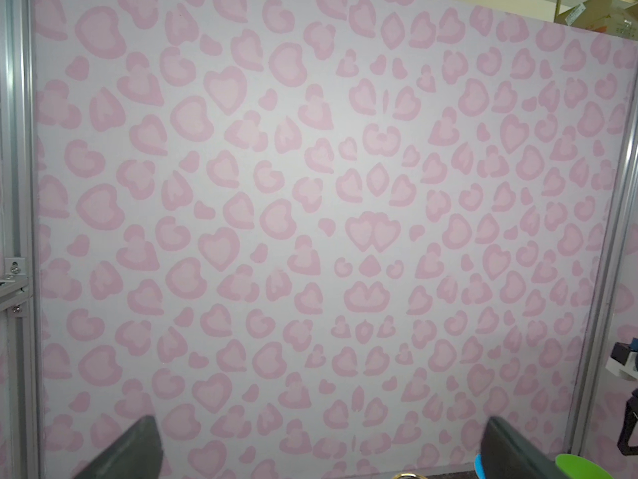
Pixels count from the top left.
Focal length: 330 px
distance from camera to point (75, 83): 53.2 centimeters
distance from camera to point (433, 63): 67.4 centimeters
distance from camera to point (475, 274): 75.5 centimeters
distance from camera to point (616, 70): 76.2 centimeters
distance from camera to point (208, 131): 59.2 centimeters
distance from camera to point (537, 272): 79.0 centimeters
